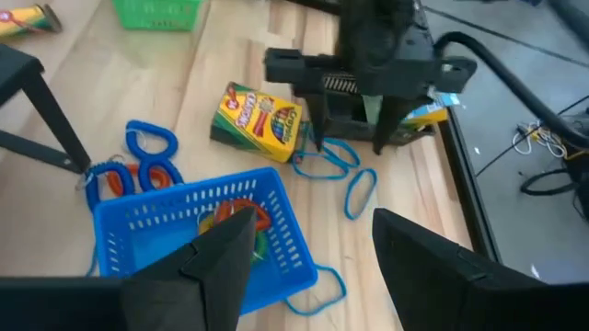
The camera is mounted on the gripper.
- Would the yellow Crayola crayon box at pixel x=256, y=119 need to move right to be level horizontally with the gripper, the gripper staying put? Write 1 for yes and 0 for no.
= 1
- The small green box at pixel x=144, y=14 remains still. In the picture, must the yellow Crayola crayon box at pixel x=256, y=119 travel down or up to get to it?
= up
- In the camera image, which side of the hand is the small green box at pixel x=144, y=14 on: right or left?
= left
